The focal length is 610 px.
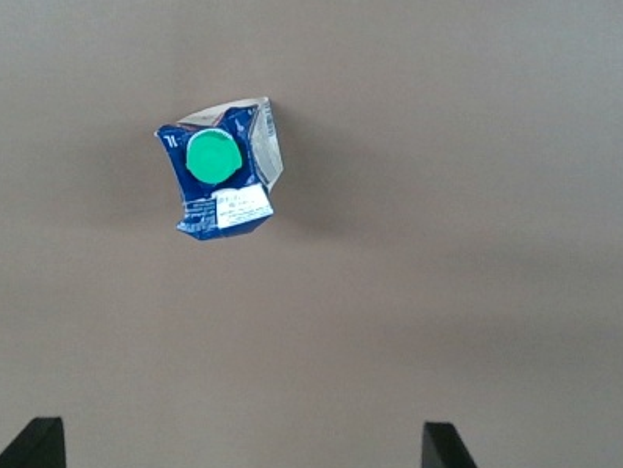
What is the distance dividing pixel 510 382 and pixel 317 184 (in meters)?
0.286

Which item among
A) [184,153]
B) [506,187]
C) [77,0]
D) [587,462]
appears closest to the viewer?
[184,153]

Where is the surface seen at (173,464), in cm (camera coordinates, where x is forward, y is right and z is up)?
(64.5, -14.7, -24.4)

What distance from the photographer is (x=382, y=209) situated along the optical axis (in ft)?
1.916

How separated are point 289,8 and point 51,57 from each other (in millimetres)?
222

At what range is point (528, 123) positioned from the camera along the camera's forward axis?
1.863 feet

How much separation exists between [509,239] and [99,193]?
15.61 inches

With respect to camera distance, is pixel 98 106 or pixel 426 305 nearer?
pixel 98 106

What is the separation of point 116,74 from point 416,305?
36.1cm

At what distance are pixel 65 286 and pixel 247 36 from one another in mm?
300

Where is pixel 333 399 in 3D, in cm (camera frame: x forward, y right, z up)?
(63.2, 2.2, -17.0)

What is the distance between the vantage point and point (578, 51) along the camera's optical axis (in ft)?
1.814

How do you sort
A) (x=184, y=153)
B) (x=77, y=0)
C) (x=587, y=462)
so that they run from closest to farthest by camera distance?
(x=184, y=153) → (x=77, y=0) → (x=587, y=462)

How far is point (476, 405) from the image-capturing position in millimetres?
638

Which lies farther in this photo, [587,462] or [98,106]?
[587,462]

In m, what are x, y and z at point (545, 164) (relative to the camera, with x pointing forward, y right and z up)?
(0.578, 0.220, 0.066)

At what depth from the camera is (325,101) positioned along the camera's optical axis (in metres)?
0.557

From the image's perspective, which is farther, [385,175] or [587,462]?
[587,462]

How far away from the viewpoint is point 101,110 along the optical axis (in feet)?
1.813

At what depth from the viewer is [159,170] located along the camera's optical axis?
0.568 metres

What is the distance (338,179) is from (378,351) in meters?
0.180

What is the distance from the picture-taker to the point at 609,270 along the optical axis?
0.606 m

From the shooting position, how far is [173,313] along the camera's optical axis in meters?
0.604
